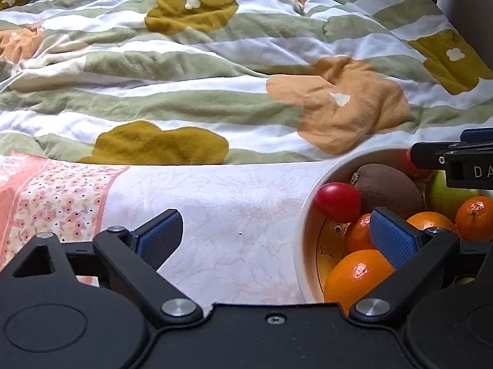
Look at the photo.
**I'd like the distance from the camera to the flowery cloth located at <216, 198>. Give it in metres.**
0.286

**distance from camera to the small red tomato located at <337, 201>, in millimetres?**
241

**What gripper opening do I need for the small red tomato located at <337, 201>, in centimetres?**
3.7

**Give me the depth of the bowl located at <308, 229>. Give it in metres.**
0.240

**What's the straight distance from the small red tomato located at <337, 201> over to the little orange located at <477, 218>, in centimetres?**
10.8

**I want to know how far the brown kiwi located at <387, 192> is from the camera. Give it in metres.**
0.247

